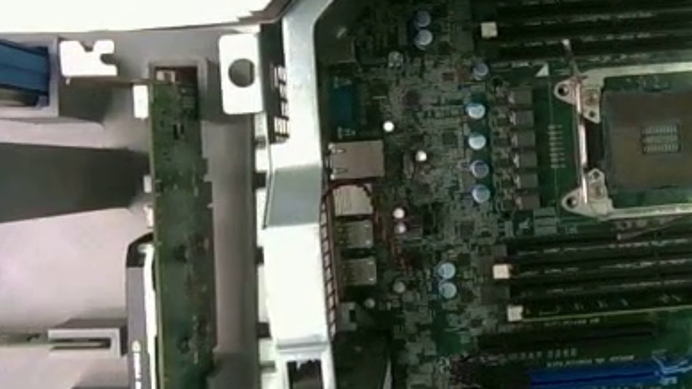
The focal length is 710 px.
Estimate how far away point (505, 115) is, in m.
0.35
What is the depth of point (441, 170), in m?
0.35
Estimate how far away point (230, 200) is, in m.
0.36
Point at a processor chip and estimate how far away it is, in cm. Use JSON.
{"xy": [660, 132], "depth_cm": 35.0}
